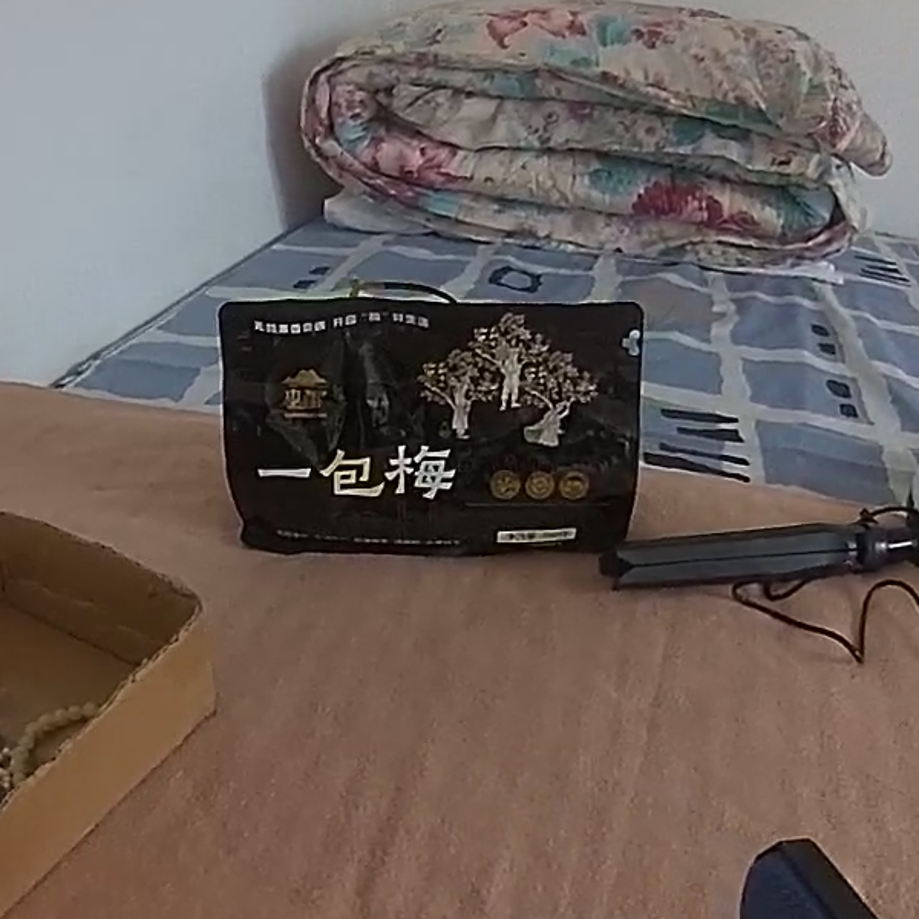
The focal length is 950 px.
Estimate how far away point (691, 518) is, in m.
0.569
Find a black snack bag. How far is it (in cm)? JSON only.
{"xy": [382, 423], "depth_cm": 52.5}
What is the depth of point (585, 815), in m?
0.387
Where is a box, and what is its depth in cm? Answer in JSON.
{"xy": [58, 624], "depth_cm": 49.3}
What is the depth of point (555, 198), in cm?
110.8
